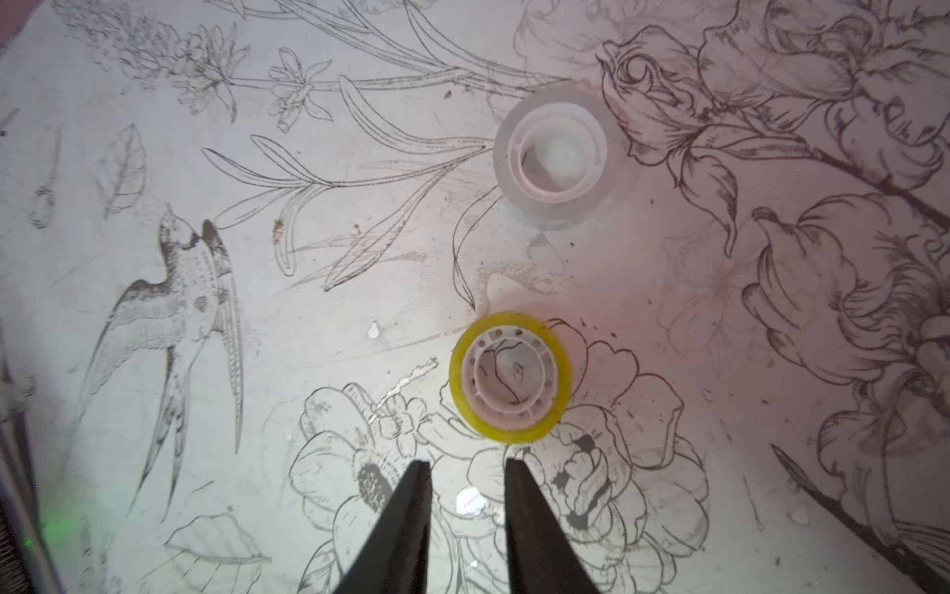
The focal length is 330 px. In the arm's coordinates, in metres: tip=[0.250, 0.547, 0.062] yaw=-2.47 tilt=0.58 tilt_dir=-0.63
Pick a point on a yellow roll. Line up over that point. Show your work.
Yellow roll: pixel (509, 434)
Going straight down, the gripper lands at: (487, 432)
Offset right in the picture ~ 0.010 m
Offset up in the picture ~ 0.005 m
Picture right, in the arm's axes = (cos(yaw), sin(yaw)) = (cos(-2.47), sin(-2.47)) = (-0.783, -0.622)
Picture up, in the arm's axes = (-sin(yaw), cos(yaw)) = (0.622, -0.783)
Move = offset right * picture right + offset up * picture up = 0.010 * (-0.783, -0.622) + 0.005 * (0.622, -0.783) = (-0.005, -0.010) m
Goal = tip + move = (0.250, 0.547) + (-0.005, -0.010) = (0.245, 0.537) m
Distance to move = sqrt((-0.005)**2 + (-0.010)**2) = 0.011 m
Lined up before moving (within 0.02 m)? 0.011 < 0.02, so yes
